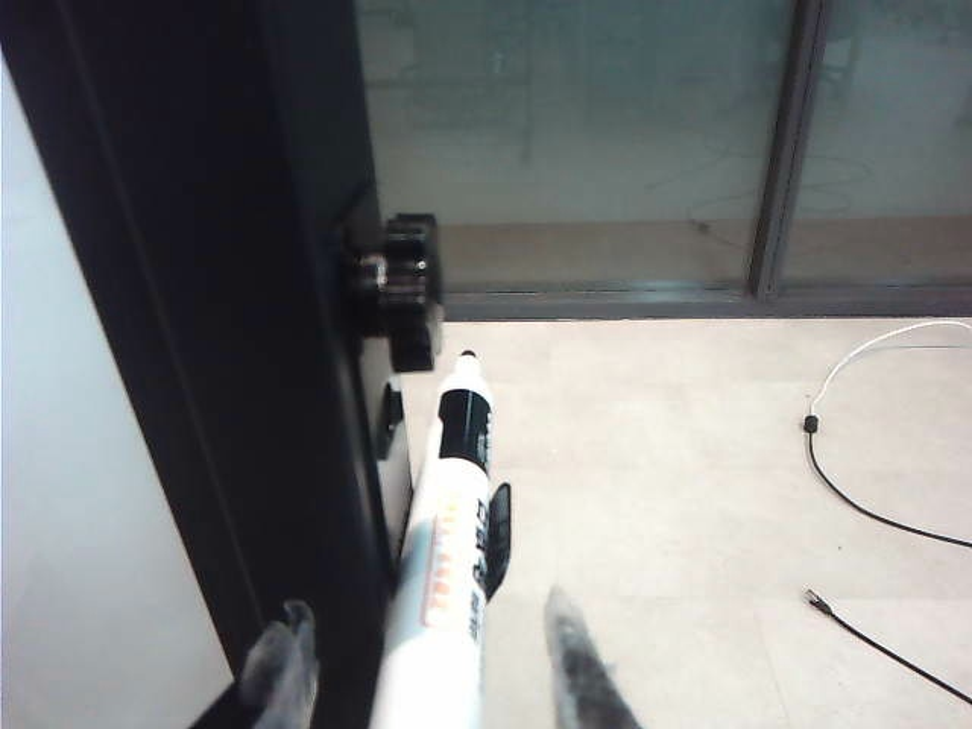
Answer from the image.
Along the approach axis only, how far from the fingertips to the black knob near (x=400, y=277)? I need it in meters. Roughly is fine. 0.02
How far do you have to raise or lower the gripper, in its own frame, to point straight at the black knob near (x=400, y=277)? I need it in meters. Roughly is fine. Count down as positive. -0.04
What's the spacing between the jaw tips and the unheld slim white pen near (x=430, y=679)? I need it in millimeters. 6
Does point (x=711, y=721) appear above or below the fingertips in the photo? Below.
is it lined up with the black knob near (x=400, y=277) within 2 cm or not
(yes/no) No.
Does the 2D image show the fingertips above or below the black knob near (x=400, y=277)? Below.
